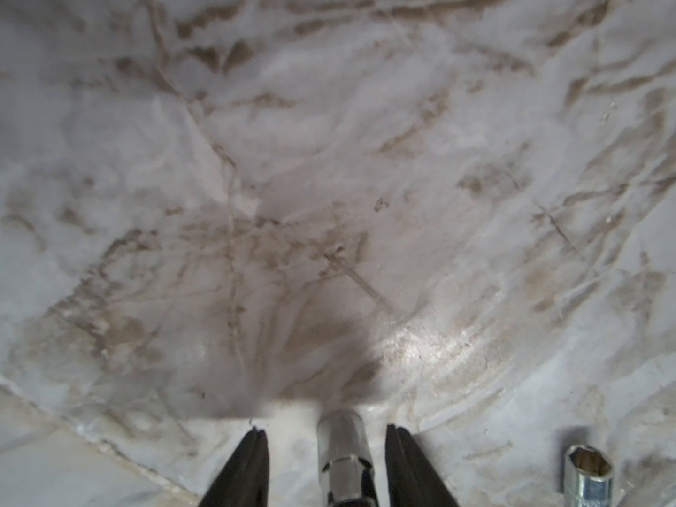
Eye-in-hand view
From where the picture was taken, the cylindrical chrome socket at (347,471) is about 3.4 inches away.
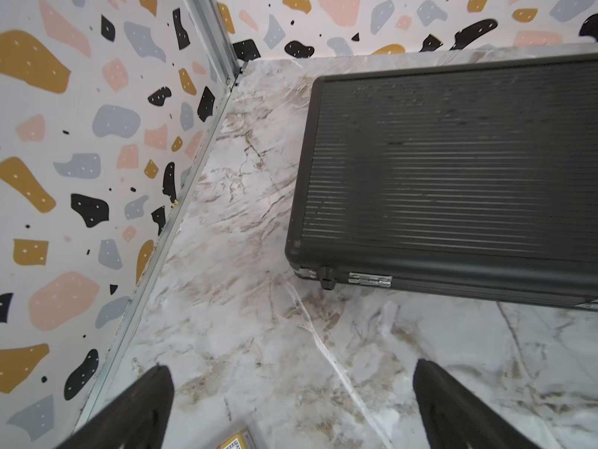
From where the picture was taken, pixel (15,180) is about 8.1 inches away.
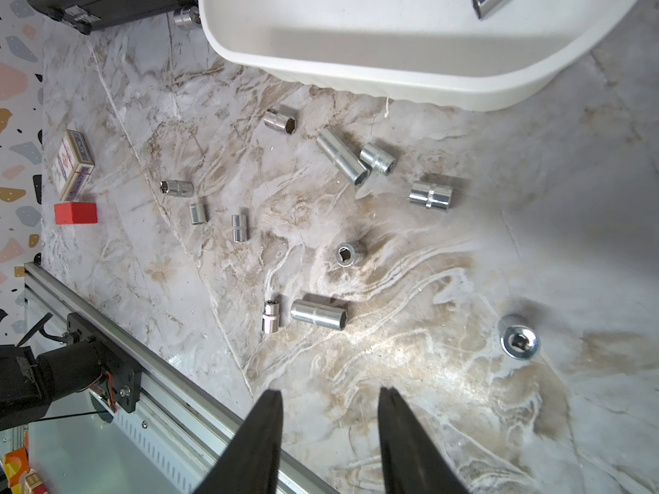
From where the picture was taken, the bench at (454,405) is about 7.8 inches away.
